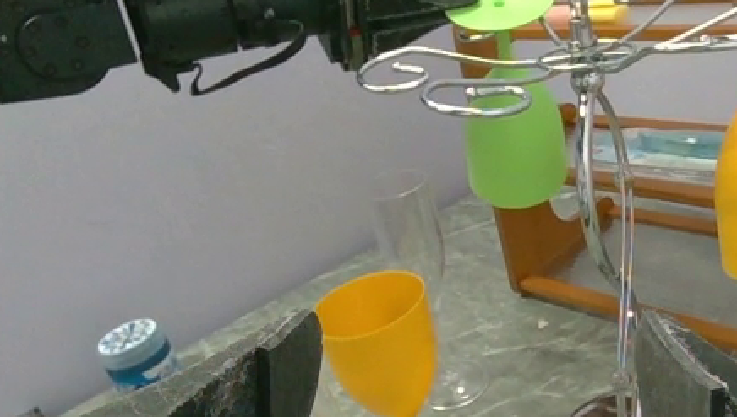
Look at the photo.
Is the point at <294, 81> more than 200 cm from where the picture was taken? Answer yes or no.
no
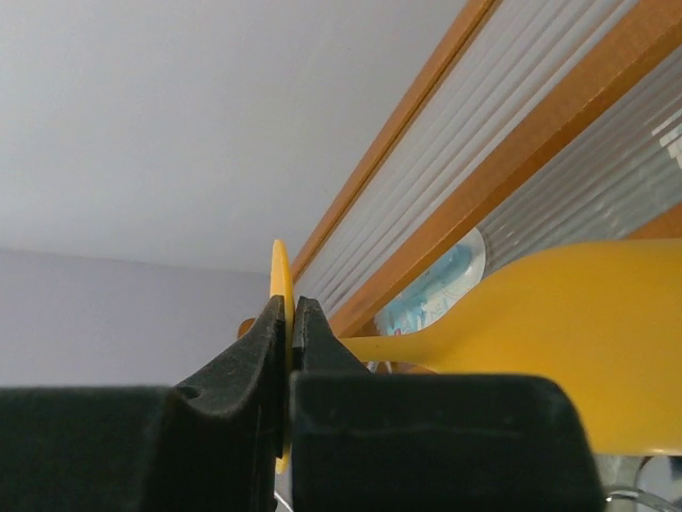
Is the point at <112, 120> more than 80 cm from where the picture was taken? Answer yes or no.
no
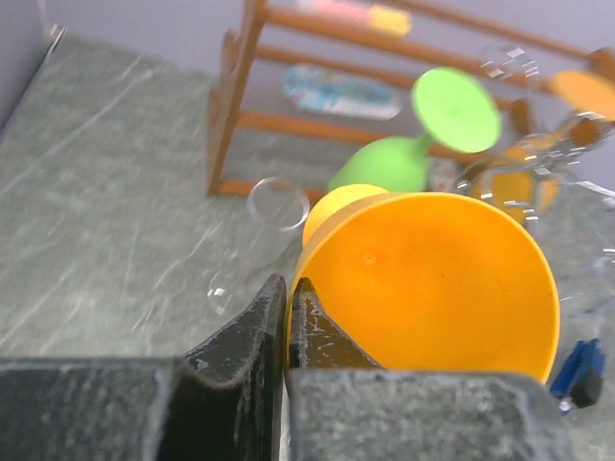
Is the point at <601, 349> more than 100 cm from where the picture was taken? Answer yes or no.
no
